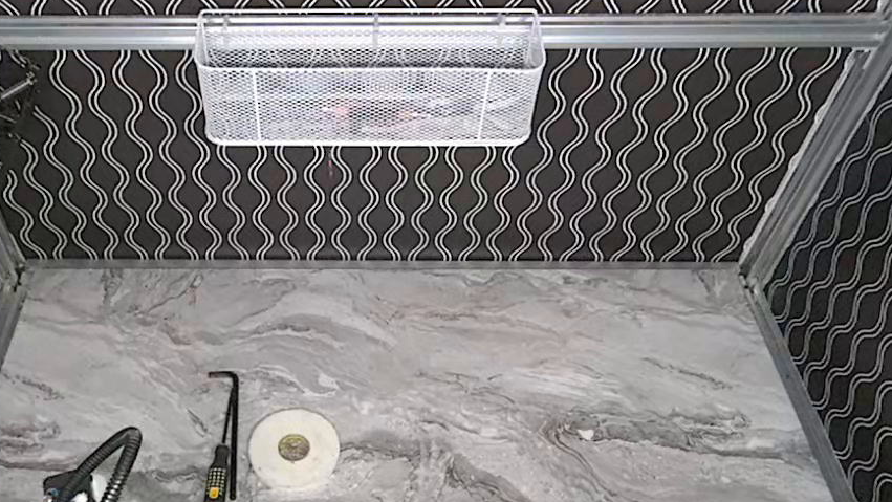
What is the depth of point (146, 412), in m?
1.05
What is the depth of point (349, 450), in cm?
102.2
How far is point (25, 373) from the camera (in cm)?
109.7
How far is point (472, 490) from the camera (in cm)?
98.3
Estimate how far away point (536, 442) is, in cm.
102.6
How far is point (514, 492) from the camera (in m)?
0.98
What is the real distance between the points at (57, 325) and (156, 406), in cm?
22.0
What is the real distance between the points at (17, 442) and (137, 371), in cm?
18.2
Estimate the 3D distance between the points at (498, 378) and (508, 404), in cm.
4.5
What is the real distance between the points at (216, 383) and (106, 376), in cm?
15.8
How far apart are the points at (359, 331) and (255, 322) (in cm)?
15.3
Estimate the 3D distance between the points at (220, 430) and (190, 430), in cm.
4.1
